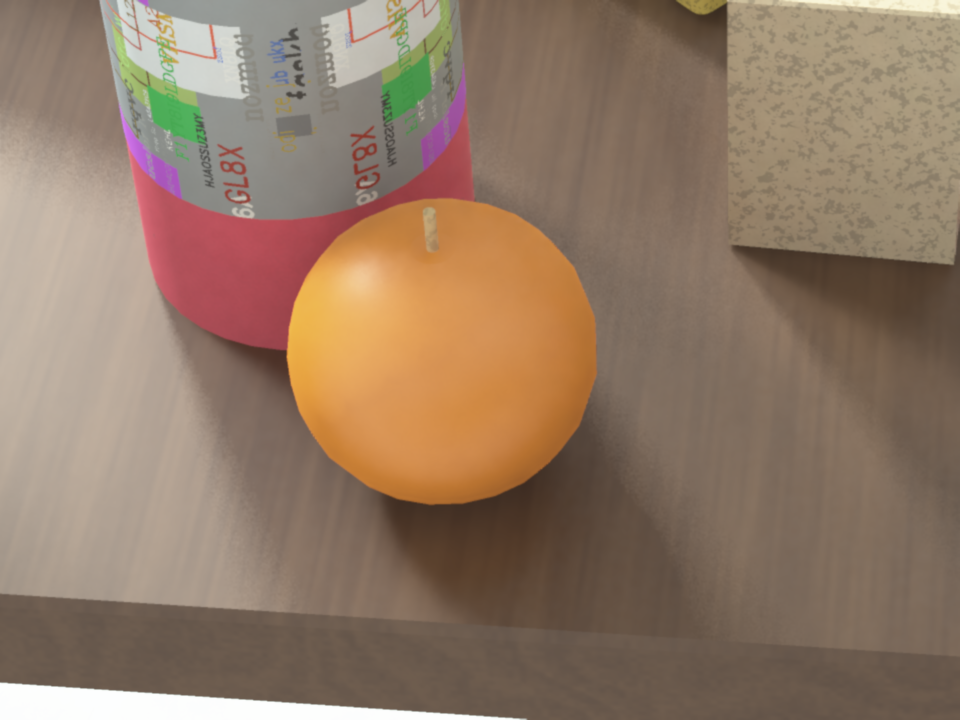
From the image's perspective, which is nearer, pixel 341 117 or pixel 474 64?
pixel 341 117

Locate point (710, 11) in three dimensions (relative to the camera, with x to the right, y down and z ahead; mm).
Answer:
(56, -85, 773)

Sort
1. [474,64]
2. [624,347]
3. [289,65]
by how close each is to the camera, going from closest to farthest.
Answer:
[289,65]
[624,347]
[474,64]

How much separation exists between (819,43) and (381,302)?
0.373 ft

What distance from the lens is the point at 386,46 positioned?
25.67 inches

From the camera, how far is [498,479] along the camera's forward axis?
64.5 centimetres

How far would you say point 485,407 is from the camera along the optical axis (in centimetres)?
63.1

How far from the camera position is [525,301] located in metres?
0.635

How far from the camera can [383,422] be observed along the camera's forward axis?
633mm

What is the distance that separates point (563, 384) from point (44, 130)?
0.594 feet

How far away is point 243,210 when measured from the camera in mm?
675

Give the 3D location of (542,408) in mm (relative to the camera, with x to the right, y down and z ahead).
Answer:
(13, 10, 638)

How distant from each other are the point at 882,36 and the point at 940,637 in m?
0.127

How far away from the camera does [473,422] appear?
0.632m

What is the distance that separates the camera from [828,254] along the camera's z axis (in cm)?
71.5

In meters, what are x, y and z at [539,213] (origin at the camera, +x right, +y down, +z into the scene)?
(0.014, -0.034, 0.730)

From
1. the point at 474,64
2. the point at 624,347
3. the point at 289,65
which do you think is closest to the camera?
the point at 289,65

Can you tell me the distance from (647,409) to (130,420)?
0.113 metres

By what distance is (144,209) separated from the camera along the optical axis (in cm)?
70.3

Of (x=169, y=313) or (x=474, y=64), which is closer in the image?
(x=169, y=313)

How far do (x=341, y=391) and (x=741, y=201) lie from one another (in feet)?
0.393

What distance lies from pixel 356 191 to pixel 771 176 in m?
0.095

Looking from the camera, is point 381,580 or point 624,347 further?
point 624,347
